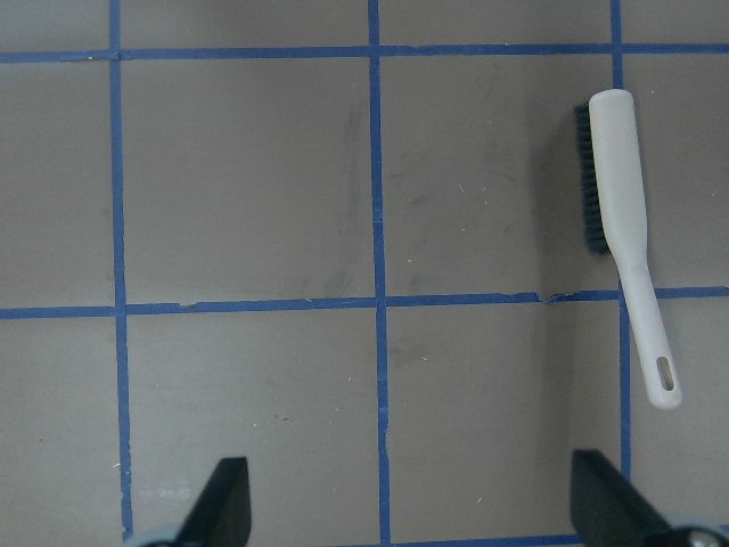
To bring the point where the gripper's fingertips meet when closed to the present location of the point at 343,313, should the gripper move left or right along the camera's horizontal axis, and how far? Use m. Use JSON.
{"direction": "left", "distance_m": 0.033}

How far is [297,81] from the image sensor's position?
0.492m

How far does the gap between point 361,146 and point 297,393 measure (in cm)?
24.0

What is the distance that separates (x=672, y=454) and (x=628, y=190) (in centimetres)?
26.6

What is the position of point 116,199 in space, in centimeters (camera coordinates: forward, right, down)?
(48.7, -23.0, -6.9)

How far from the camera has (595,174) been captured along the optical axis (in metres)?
0.504

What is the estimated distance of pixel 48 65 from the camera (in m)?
0.481

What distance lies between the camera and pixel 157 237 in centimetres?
49.0

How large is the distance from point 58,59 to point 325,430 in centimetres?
42.2

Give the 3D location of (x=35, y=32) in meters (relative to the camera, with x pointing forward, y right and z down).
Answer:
(0.480, -0.302, -0.222)

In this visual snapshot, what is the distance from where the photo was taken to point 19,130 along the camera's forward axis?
1.580ft

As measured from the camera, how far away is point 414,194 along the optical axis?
499mm

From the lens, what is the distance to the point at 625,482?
125 millimetres

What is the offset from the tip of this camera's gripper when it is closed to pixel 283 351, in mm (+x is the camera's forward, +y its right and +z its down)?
(337, -90, 14)

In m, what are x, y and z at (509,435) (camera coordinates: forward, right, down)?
(0.509, 0.138, 0.155)

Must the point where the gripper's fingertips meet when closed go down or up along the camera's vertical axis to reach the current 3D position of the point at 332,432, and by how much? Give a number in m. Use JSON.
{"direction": "down", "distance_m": 0.091}

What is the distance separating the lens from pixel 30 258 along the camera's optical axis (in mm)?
485

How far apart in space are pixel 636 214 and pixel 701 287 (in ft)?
0.409

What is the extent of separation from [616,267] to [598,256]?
20mm

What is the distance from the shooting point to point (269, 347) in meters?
0.497

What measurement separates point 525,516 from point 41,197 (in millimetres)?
547

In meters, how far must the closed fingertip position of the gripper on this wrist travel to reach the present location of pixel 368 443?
0.358
